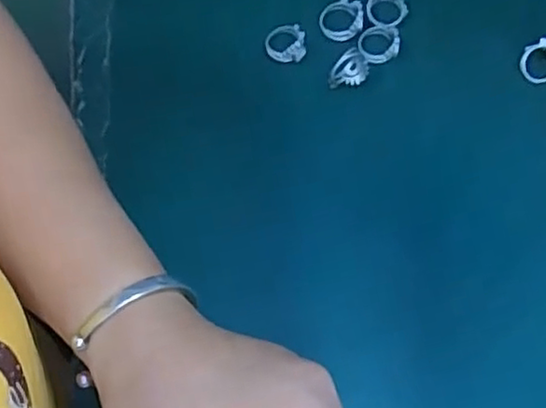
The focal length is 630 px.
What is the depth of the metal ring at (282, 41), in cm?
34.2
